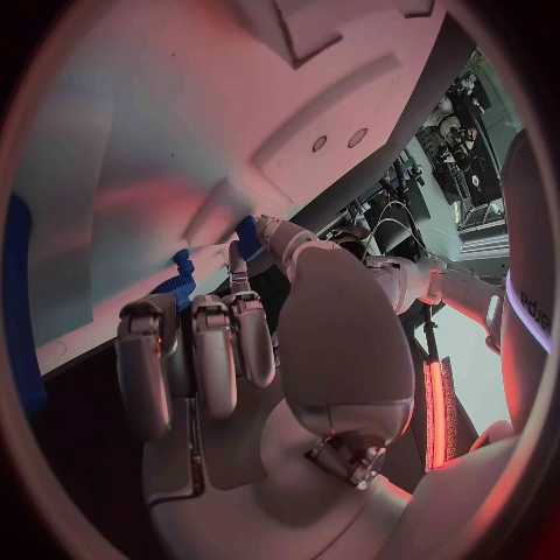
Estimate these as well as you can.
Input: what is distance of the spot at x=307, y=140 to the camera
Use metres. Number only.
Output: 0.084
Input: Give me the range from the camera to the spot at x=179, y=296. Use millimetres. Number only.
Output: 151
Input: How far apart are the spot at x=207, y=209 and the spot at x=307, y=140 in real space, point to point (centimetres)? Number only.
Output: 7.4
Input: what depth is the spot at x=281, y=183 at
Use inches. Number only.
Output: 4.5
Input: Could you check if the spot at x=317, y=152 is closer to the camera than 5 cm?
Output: no
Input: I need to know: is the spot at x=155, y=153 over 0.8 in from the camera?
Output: yes
